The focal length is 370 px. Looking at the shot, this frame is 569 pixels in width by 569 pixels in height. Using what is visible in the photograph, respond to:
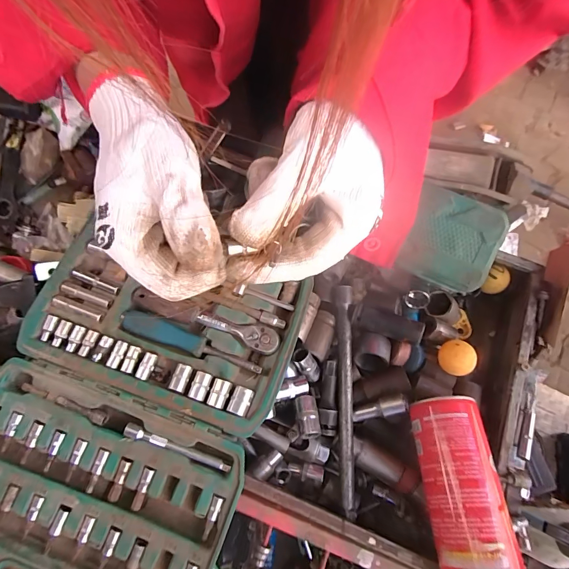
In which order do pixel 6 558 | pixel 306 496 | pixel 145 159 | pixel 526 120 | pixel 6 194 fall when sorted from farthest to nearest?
pixel 526 120
pixel 6 194
pixel 306 496
pixel 6 558
pixel 145 159

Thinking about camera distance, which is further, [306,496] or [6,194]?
[6,194]

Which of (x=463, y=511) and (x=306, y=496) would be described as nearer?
(x=463, y=511)

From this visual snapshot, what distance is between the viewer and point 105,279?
380 millimetres

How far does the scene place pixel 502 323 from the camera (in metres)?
0.474

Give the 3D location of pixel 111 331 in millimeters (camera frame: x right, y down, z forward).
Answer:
(-169, 45, 358)

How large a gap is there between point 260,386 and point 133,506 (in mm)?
149

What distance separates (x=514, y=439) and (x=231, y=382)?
0.965ft

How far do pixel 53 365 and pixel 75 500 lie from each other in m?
0.118

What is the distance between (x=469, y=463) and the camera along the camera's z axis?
0.321 metres

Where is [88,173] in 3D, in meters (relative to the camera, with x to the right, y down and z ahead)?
(-0.260, -0.146, 0.487)

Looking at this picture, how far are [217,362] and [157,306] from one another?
8.3cm

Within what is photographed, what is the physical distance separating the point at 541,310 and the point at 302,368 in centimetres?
28.1

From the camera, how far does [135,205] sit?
202mm

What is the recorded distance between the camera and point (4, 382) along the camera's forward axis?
336mm

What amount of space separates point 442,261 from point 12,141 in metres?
0.522

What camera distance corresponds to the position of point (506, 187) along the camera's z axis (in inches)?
46.55

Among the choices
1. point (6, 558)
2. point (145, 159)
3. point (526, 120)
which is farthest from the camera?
point (526, 120)

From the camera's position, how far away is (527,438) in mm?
375

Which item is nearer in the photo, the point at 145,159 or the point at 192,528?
the point at 145,159

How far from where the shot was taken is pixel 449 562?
0.981ft

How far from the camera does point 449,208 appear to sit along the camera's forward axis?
0.398m

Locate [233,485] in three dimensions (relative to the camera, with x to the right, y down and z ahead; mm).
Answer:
(-45, 175, 322)
